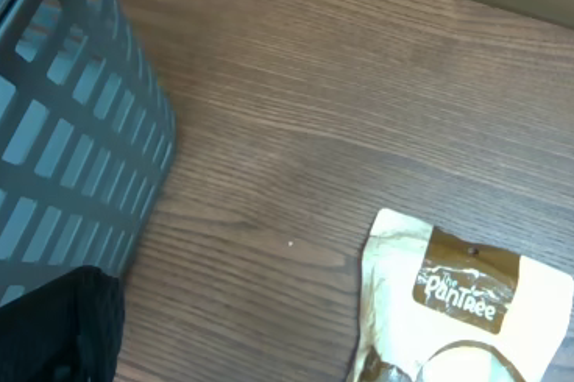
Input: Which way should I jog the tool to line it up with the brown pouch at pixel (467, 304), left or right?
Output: The brown pouch at pixel (467, 304)? right.
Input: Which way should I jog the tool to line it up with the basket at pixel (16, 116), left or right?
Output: The basket at pixel (16, 116)? left.
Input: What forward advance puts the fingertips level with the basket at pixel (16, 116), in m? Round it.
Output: 0.10 m.
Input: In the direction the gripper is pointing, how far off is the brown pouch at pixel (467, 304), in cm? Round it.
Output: That'd be 19 cm.
